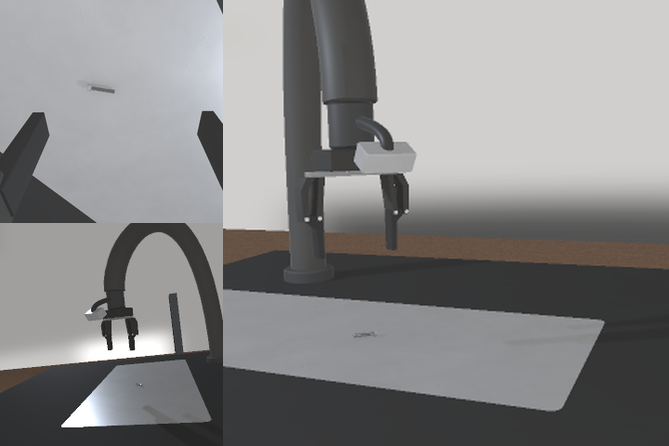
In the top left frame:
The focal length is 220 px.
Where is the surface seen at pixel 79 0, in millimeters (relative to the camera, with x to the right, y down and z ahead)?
(-28, -99, 194)

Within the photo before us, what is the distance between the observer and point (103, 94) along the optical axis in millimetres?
244

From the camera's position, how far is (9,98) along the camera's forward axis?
9.86 inches

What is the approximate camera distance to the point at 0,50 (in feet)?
0.73

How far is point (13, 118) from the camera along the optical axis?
0.27m

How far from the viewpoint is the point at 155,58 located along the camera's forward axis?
0.22 m

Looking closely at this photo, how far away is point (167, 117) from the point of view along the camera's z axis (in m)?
0.26

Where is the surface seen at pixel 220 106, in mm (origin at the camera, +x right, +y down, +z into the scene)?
(128, -5, 248)

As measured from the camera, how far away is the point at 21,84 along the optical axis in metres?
0.24

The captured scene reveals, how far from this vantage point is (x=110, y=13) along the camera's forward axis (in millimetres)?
199

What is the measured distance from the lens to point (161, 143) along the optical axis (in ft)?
0.92
